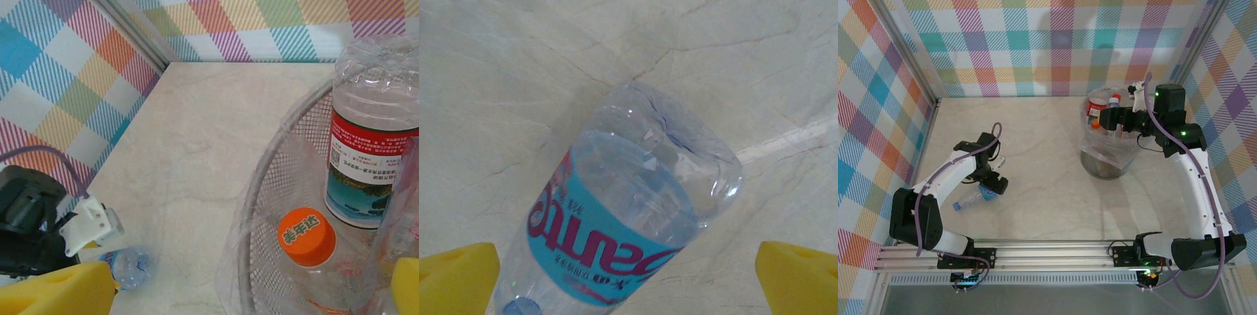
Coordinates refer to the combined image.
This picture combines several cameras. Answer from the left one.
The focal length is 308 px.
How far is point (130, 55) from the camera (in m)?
0.881
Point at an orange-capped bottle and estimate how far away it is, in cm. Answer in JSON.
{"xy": [306, 238], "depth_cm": 16.8}
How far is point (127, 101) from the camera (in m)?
0.900
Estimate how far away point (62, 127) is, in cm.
76.8
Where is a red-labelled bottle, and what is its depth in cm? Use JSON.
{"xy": [383, 128], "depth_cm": 17.4}
